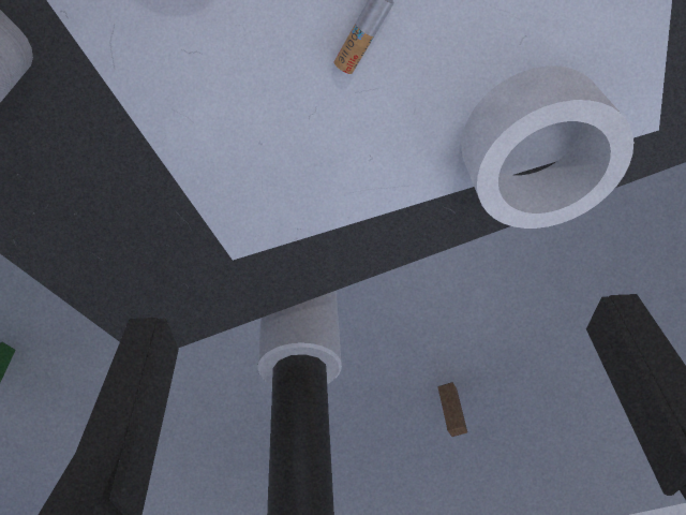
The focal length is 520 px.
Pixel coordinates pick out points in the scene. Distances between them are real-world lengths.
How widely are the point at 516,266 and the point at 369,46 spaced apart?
1679 mm

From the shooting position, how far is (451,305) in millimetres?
2023

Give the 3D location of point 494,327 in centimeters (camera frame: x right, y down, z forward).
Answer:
(62.5, 28.9, 214.3)

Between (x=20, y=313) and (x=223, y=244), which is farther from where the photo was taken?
(x=20, y=313)

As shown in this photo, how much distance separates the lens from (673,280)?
200.5 centimetres

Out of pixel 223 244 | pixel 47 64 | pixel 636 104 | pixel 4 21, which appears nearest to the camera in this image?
pixel 4 21

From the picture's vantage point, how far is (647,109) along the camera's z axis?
15.16 inches

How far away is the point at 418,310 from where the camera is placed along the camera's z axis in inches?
80.05

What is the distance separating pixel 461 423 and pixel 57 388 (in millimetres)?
1756

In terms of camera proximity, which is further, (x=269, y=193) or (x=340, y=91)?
(x=269, y=193)

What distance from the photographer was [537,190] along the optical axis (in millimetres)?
404

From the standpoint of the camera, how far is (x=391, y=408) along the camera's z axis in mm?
2548

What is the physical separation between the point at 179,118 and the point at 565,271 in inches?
72.11

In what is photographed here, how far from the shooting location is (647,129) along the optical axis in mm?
397

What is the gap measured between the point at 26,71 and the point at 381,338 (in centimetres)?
190.5

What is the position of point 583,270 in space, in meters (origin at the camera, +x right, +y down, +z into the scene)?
(0.894, 0.050, 1.933)

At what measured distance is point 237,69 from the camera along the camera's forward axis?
0.34 metres
